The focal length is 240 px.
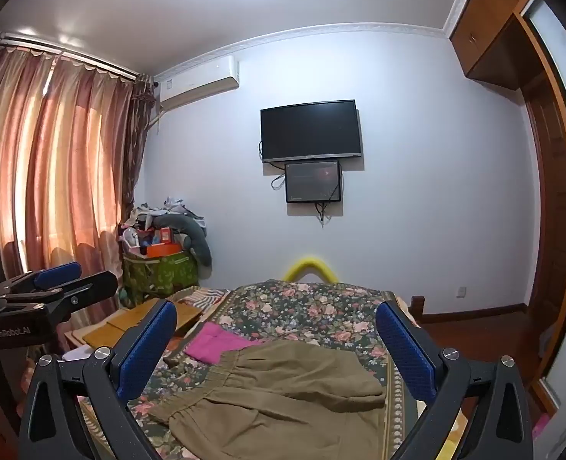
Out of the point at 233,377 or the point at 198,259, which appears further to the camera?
the point at 198,259

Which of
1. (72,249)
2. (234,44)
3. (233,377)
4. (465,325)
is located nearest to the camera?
(233,377)

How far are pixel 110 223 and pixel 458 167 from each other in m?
2.908

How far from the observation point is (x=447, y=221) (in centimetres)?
147.3

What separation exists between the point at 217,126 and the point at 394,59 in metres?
1.638

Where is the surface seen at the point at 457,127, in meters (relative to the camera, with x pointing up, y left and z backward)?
(0.815, -1.369, -1.355)

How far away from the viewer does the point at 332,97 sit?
5.250ft

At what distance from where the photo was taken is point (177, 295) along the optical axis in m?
1.283

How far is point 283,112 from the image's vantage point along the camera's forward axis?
1654mm

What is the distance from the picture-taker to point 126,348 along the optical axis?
6.9cm

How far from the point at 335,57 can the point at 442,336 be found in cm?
234.7

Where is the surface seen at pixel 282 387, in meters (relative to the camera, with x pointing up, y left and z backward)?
(-0.319, -0.002, -0.407)

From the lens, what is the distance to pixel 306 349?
1.816 ft

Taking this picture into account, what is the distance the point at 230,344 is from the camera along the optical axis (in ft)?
2.366

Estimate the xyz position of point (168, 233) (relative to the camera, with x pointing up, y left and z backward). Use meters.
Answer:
(-0.026, 0.906, -1.724)

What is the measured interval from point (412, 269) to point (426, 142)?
96.1 cm

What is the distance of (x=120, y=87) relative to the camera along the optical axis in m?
1.650

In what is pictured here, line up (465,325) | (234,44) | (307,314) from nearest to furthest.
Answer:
(307,314) → (465,325) → (234,44)

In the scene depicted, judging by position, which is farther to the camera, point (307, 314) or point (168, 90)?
point (168, 90)

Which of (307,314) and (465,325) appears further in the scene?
(465,325)

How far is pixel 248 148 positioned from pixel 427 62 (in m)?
1.743

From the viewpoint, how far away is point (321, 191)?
1.631 meters

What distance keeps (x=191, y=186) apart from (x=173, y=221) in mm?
386
